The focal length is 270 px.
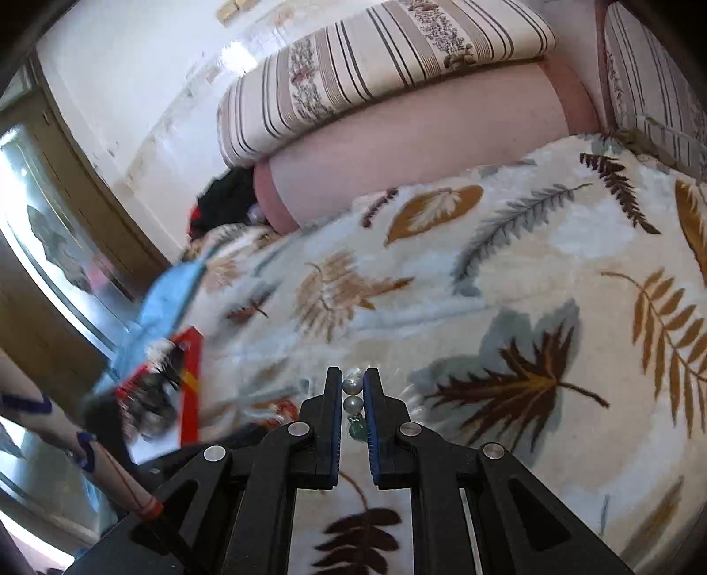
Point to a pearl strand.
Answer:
(352, 396)

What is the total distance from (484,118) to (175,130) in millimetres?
1039

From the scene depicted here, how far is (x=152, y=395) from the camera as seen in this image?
0.282 meters

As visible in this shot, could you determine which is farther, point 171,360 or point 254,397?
point 171,360

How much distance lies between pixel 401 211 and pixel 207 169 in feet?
2.814

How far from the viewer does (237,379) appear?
30.4cm

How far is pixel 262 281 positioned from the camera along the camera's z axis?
45.8cm

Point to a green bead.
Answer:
(355,431)

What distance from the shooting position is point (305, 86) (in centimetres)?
38.1

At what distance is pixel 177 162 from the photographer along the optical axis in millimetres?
831

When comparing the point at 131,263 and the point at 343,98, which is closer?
the point at 343,98

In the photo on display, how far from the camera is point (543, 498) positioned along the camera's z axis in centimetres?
4.2

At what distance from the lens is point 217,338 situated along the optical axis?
1.312ft

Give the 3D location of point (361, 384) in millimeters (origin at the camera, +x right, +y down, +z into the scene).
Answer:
(6, 36, 120)

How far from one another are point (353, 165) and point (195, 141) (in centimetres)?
72.6

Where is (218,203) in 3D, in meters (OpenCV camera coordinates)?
(-0.415, -0.323, 0.748)

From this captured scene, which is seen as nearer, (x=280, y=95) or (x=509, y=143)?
(x=509, y=143)

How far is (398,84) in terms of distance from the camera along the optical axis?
0.339 m

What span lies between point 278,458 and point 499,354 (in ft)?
0.571
